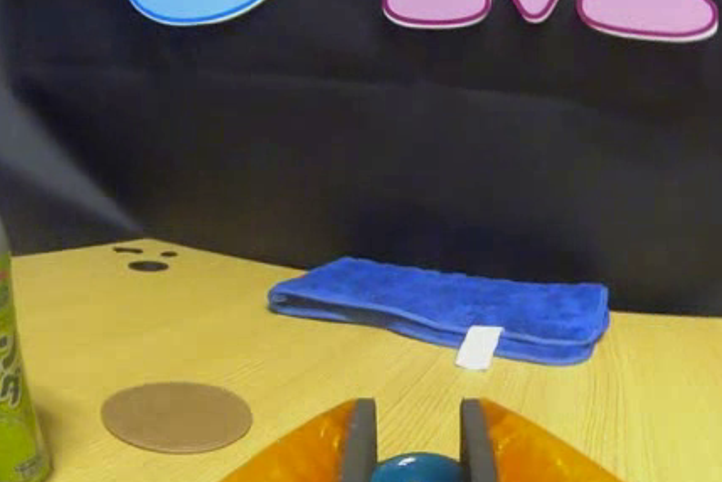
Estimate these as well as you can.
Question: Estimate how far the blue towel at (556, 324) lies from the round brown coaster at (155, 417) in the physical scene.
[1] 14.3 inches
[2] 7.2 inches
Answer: 1

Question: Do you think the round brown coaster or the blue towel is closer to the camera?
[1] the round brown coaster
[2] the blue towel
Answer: 1

